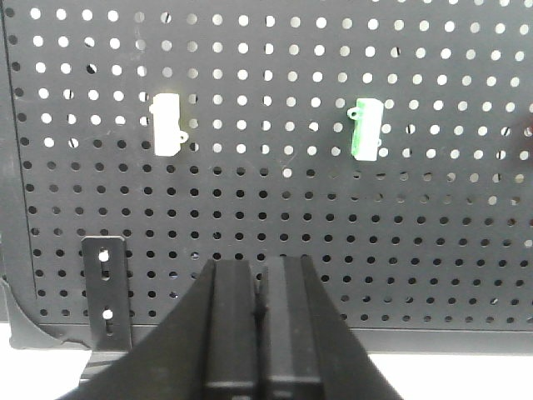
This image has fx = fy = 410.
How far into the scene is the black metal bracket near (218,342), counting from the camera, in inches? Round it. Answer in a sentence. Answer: Relative to the camera, the black metal bracket near (218,342) sits at a depth of 3 inches.
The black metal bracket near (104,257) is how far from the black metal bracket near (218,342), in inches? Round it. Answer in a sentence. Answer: The actual distance between the black metal bracket near (218,342) and the black metal bracket near (104,257) is close to 9 inches.
